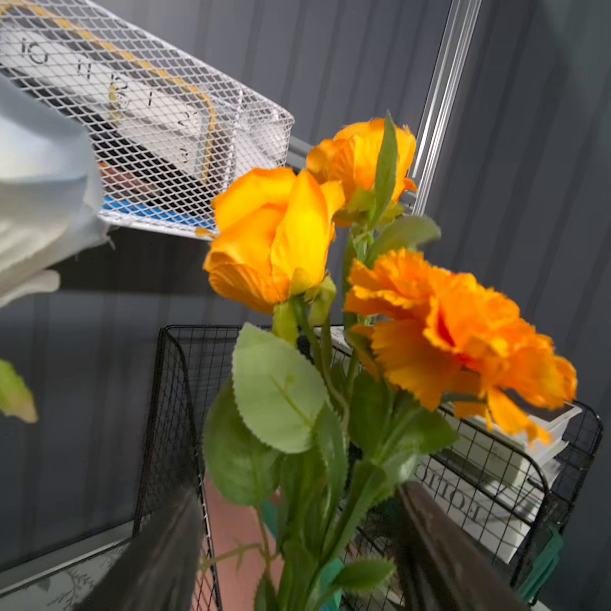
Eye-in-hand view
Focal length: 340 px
The three-part move needed to put the fingertips on the orange tulip located at <275, 211> is 0.007 m to the left, 0.056 m up and 0.084 m forward.
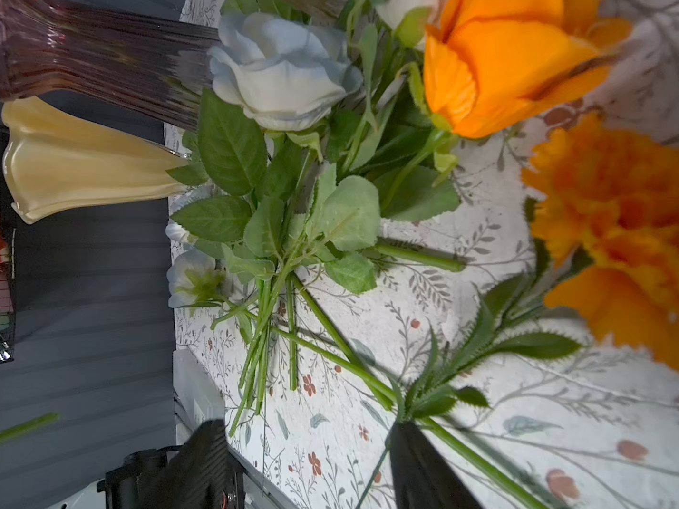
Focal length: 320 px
The three-part move needed to put the fingertips on the yellow ruffled vase located at <75, 162> is 0.274 m to the left, 0.012 m up and 0.310 m forward.
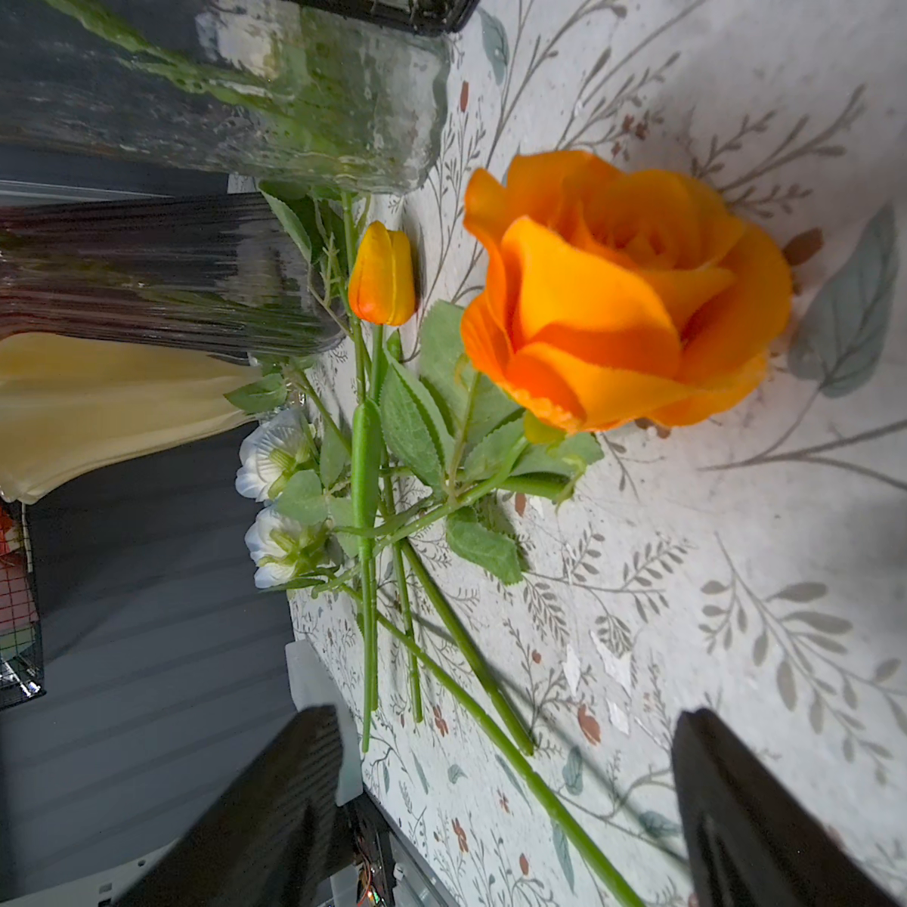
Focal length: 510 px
The three-part move needed to put the fingertips on the orange tulip located at <383, 294> is 0.064 m to the left, 0.038 m up and 0.187 m forward.
